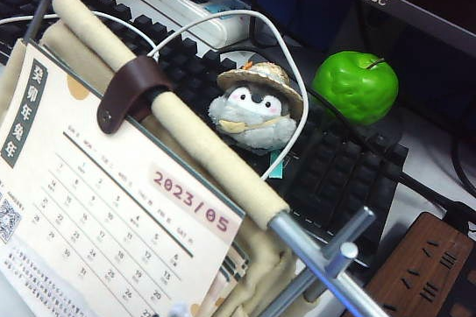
- If this photo were flipped horizontally, which side would the apple be on, left or right?
- left
- Which side of centre, right or left, is the only one the part of the keyboard at (332, 178) is absent from?
- left
